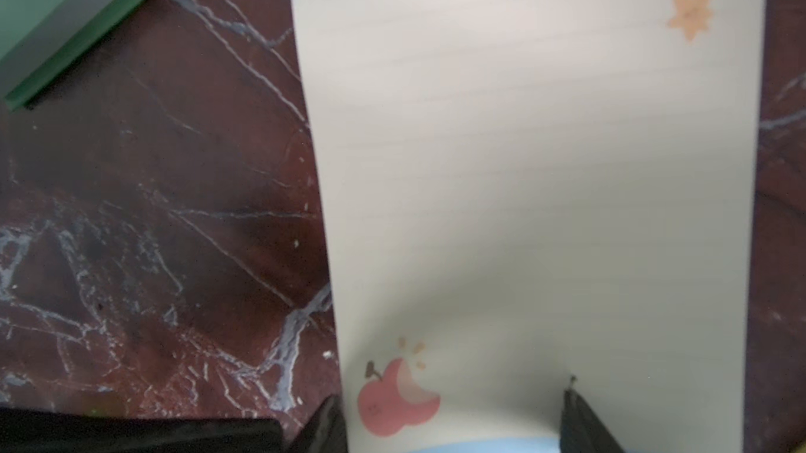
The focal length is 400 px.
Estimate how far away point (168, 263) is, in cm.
14.1
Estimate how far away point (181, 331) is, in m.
0.148
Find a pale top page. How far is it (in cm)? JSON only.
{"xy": [531, 80], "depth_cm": 8.3}
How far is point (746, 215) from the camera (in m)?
0.083
